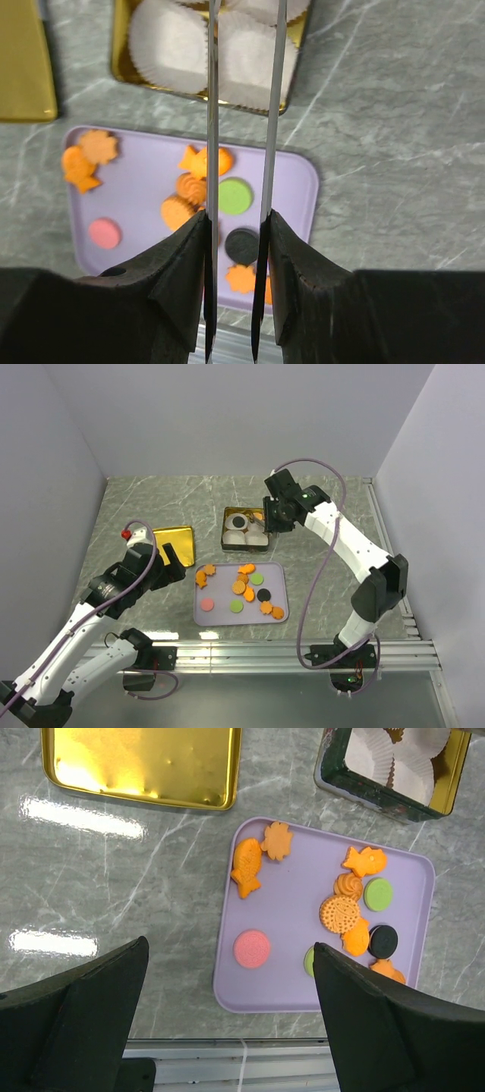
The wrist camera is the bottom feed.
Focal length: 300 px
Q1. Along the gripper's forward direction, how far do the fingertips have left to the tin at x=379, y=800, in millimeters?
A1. 249 millimeters.

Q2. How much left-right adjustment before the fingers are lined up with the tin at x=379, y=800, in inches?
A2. Right 6.6 inches.

